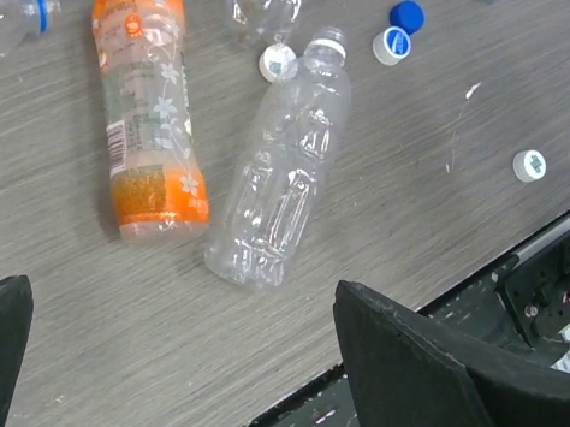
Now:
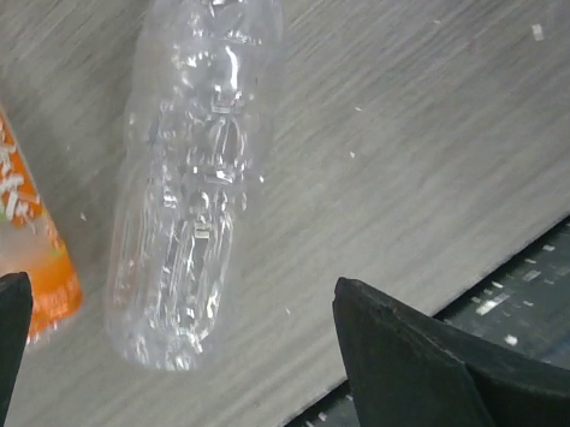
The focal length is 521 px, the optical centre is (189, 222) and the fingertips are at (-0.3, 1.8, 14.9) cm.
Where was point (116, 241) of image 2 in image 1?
[235, 189]
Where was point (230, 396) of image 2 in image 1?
[260, 357]
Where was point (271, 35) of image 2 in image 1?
[346, 100]
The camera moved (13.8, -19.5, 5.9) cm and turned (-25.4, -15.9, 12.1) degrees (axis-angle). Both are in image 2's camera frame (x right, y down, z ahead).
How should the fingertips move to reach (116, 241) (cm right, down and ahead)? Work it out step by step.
Match in image 1: (235, 189)
Lens distortion: small
Corrected for the turn = (235, 189) rotated by (25.4, 15.9, -12.1) degrees = (371, -109)
Shift in y = -109 - 241 = -350 px
Pixels from centre = -109 - 222 = -331 px
Depth = (focal length * move down - pixels from centre * move ahead) / shift = (521 * (-19.5) - (-331) * 5.9) / (-350) = (-10159.5 - (-1952.9)) / (-350) = -8206.6 / (-350) = 23.4 cm
Right of the camera = (x - centre x) * depth / focal length = (116 - 189) * 23.4 / 521 = -3.3 cm
Down from the camera = (y - centre y) * depth / focal length = (241 - 222) * 23.4 / 521 = 0.9 cm
From the fingertips = (right, down, depth) - fingertips = (-3.3, 0.9, 23.4) - (-0.3, 1.8, 14.9) = (-3.0, -0.9, 8.5) cm
If I closed now, would that point be between the fingertips? no
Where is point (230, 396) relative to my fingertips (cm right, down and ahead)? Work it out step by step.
Match in image 1: (260, 357)
Lens distortion: small
Corrected for the turn = (260, 357) rotated by (25.4, 15.9, -12.1) degrees = (421, 87)
Shift in y = 87 - 396 = -309 px
Pixels from centre = 87 - 222 = -135 px
Depth = (focal length * move down - pixels from centre * move ahead) / shift = (521 * (-19.5) - (-135) * 5.9) / (-309) = (-10159.5 - (-796.5)) / (-309) = -9363 / (-309) = 30.3 cm
Right of the camera = (x - centre x) * depth / focal length = (230 - 189) * 30.3 / 521 = 2.4 cm
Down from the camera = (y - centre y) * depth / focal length = (396 - 222) * 30.3 / 521 = 10.1 cm
From the fingertips = (right, down, depth) - fingertips = (2.4, 10.1, 30.3) - (-0.3, 1.8, 14.9) = (2.7, 8.3, 15.4) cm
If I closed now, would that point be between the fingertips? no
